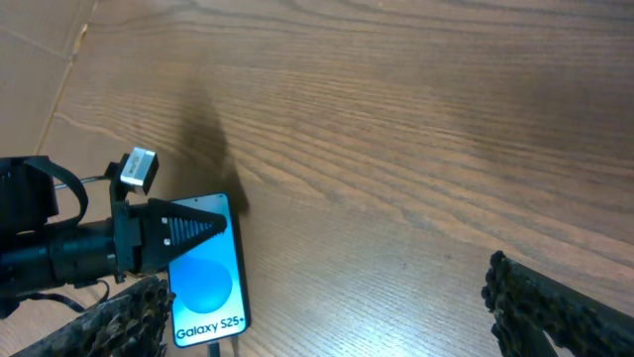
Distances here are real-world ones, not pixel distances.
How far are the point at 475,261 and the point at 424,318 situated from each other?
0.06 meters

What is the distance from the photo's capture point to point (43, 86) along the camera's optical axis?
65.8 cm

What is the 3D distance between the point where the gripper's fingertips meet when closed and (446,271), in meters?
0.21

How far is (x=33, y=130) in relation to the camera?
0.66 metres

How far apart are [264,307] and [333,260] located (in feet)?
0.31

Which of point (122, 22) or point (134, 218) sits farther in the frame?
point (122, 22)

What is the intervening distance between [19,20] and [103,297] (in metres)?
0.56

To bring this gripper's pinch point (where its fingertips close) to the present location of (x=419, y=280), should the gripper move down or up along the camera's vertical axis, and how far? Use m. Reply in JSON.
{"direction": "down", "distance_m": 0.054}

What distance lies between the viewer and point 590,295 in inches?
8.82

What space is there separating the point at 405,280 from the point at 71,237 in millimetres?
300

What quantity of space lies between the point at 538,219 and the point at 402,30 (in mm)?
223

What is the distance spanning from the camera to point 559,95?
0.26 metres

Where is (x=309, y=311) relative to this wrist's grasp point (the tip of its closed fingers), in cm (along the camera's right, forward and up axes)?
(-0.4, 22.1, -9.8)

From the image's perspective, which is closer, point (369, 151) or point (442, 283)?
point (442, 283)

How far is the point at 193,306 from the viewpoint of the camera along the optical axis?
33.7 centimetres

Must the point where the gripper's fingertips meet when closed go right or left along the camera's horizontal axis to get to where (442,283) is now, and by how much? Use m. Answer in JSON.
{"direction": "right", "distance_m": 0.108}

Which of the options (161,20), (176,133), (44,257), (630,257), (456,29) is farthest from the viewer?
(161,20)

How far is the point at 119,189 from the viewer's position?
32.3 centimetres

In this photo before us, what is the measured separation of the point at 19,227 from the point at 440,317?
1.192 ft

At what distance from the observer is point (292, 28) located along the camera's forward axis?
1.344 ft

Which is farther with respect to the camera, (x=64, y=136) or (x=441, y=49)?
(x=64, y=136)

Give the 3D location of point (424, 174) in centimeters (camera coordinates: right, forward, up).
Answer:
(10.1, 29.5, 0.3)

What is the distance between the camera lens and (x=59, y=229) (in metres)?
0.29

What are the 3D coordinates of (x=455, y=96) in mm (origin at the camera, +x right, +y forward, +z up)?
(131, 298, 75)

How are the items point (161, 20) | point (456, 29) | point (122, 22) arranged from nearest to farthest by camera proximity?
point (456, 29), point (161, 20), point (122, 22)

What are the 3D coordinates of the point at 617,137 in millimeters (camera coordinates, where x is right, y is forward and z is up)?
(226, 237, 29)

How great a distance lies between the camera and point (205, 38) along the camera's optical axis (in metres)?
0.49
